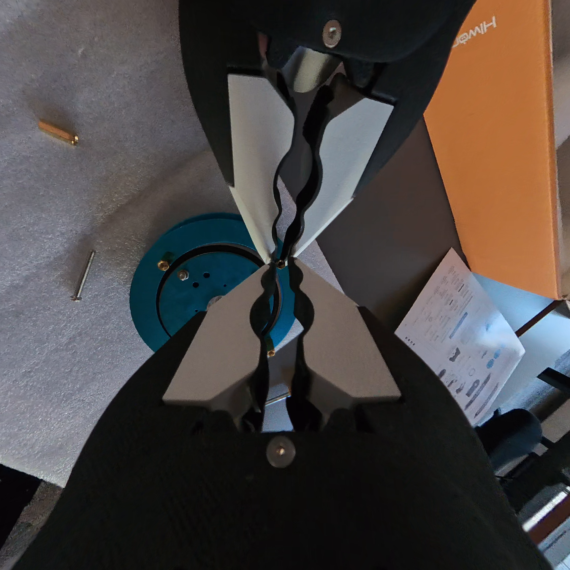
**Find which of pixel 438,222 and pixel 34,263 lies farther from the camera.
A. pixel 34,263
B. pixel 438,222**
B. pixel 438,222

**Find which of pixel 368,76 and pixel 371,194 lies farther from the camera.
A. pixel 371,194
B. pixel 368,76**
A. pixel 371,194

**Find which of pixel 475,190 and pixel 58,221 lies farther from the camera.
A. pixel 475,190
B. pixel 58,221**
A. pixel 475,190

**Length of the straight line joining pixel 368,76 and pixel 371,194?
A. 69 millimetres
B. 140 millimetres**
B. 140 millimetres

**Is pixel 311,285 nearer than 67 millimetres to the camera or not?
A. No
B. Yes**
A. No

